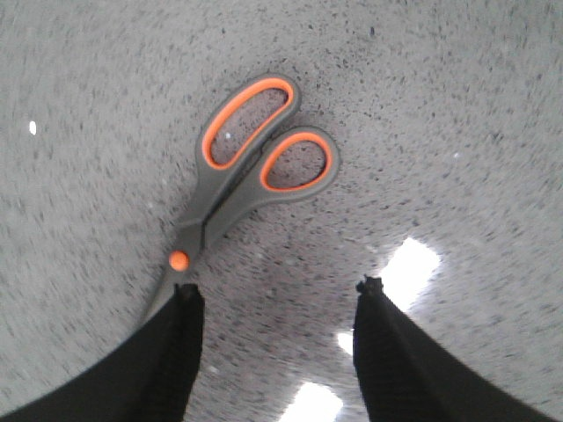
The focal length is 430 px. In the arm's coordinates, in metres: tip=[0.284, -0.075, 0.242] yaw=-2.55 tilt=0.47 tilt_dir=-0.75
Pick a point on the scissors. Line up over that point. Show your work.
Scissors: pixel (230, 192)
Where the gripper would land: (300, 275)
Gap right in the picture: about -0.041 m
Gap up in the picture: about 0.046 m
Picture right, in the arm's axes = (cos(yaw), sin(yaw)) = (cos(-2.55), sin(-2.55)) = (-0.830, -0.558)
Picture up, in the arm's axes = (-sin(yaw), cos(yaw)) = (0.558, -0.830)
Move = gap right * picture right + gap up * picture up = -0.041 * (-0.830, -0.558) + 0.046 * (0.558, -0.830) = (0.060, -0.015) m
Target = tip + move = (0.284, -0.075) + (0.060, -0.015) = (0.344, -0.090) m
Distance to move = sqrt(0.060^2 + (-0.015)^2) = 0.062 m
Lined up already (within 0.02 m)? 0.062 >= 0.02, so no
